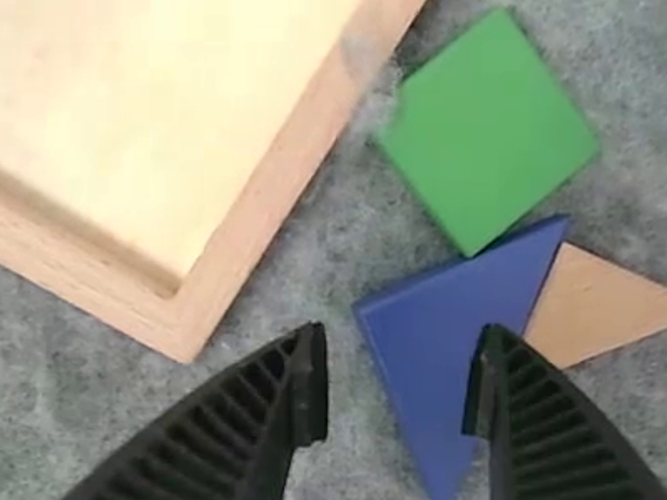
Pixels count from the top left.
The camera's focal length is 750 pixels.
From the point of view of a person staring straight into this camera, is the square wooden tray located at (109, 40) toward their right or left? -> right
To push the green square out of the shot without it ever being centred, should the camera turn right or left? -> left
Swinging the camera to the left, is the square wooden tray located at (109, 40) lost from view earlier or later than the middle of the current shot? -> later
Does the small tan triangle located at (595, 308) sit sideways between the dark blue triangle located at (422, 325) and the image's left edge? -> no
If the small tan triangle located at (595, 308) were slid straight toward the dark blue triangle located at (422, 325), would it move left or right across the image? -> left
Treated as a south-up map, would the small tan triangle located at (595, 308) lie to the north of the green square? -> yes
